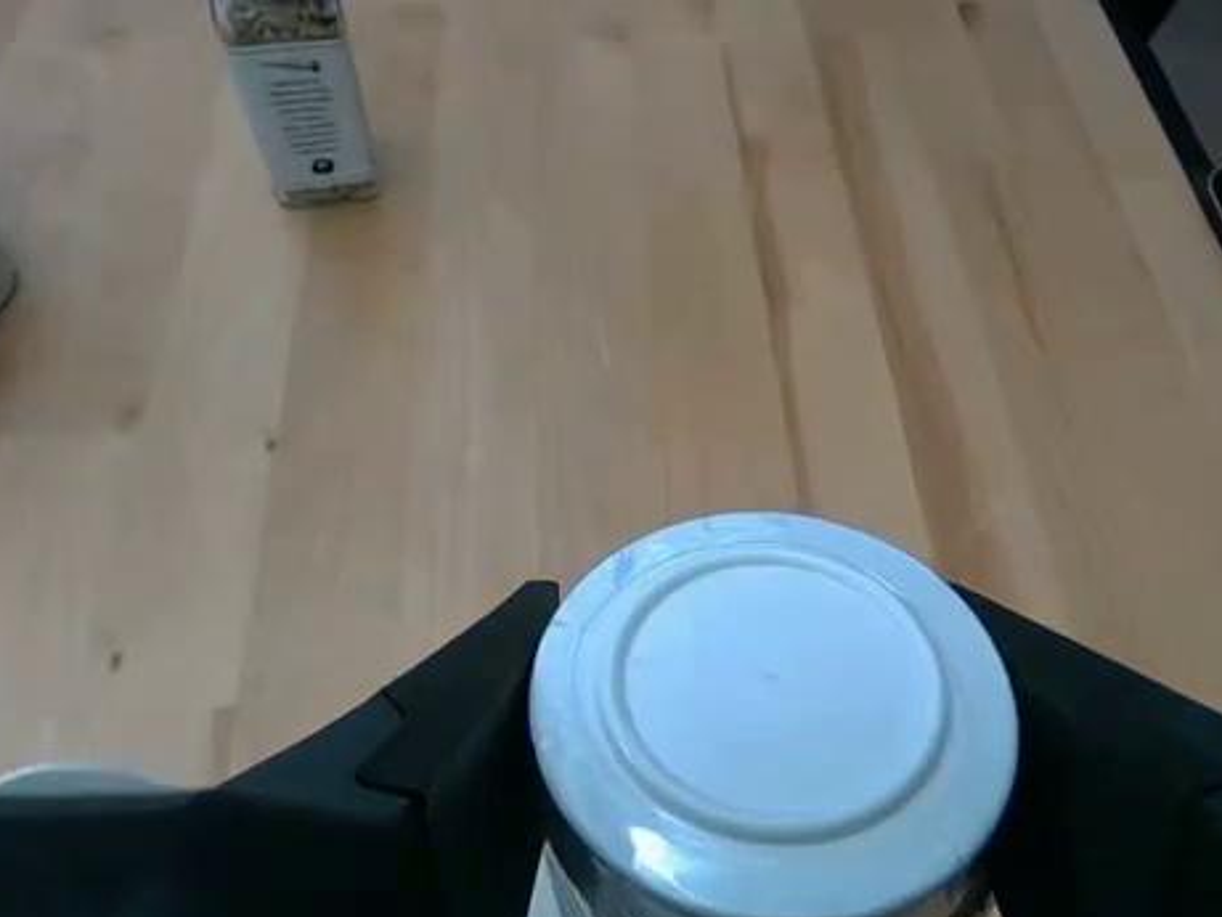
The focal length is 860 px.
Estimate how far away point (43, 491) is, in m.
0.284
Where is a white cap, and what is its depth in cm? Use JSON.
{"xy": [772, 716], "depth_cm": 7.4}
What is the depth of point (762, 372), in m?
0.342
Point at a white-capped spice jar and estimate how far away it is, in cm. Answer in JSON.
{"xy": [284, 88], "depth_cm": 30.6}
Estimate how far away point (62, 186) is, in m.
0.346
